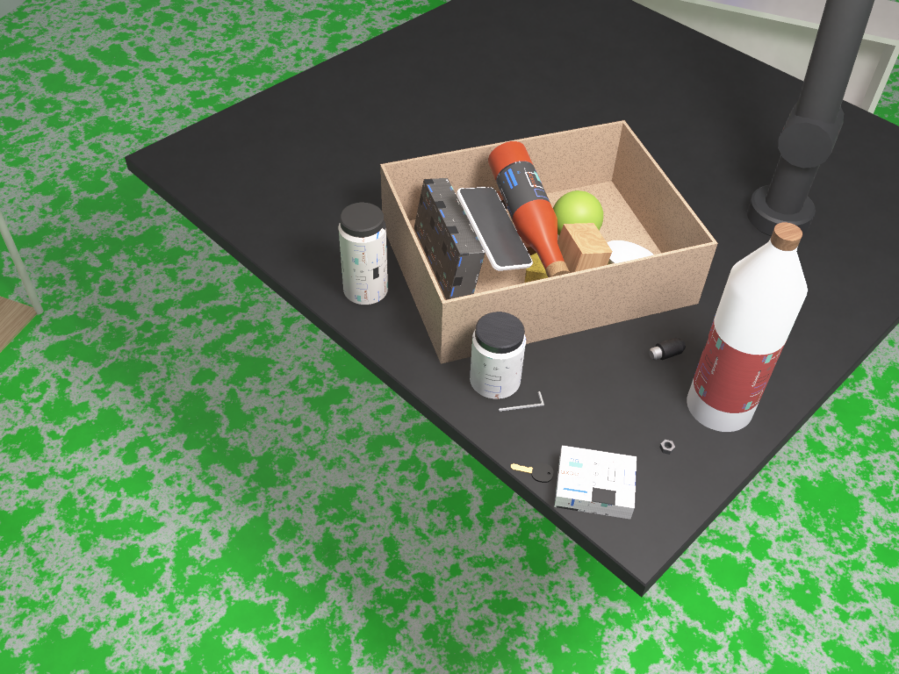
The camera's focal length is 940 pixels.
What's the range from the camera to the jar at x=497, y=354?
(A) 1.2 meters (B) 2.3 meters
(A)
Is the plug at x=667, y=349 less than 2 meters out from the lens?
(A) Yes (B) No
(A)
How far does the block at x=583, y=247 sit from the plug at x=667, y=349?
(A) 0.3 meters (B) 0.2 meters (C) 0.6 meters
(B)
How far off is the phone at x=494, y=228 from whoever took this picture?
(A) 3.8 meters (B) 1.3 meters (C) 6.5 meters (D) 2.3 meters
(B)
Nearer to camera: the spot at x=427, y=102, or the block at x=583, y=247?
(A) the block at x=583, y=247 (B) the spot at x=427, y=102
(A)
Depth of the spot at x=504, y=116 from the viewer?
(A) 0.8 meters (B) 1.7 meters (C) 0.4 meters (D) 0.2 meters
(B)
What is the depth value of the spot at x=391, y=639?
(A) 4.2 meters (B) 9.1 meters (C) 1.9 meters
(C)
